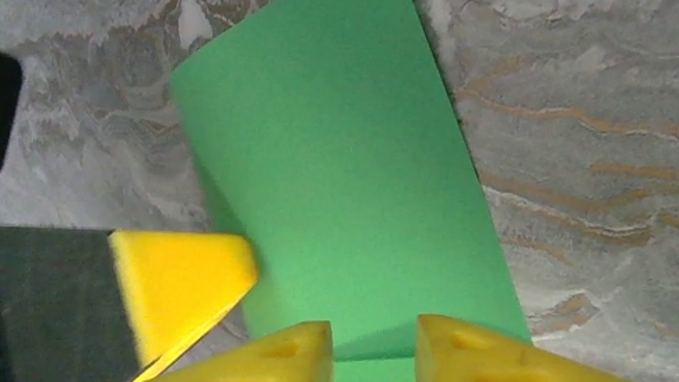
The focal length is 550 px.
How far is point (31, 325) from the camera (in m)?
0.14
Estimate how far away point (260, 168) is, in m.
0.17
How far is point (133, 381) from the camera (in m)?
0.14
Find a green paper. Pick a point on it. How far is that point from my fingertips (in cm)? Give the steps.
Where the fingertips would meet: pixel (375, 344), depth ~ 9.3 cm
Green paper: pixel (322, 129), depth ~ 15.2 cm
Ahead = object depth - fingertip depth = 15.2 - 9.3 = 5.9 cm
Right of the fingertips ~ -1.4 cm
Down from the fingertips ~ -3.8 cm
Straight-line distance = sqrt(ahead**2 + right**2 + down**2) = sqrt(5.9**2 + (-1.4)**2 + (-3.8)**2) = 7.2 cm
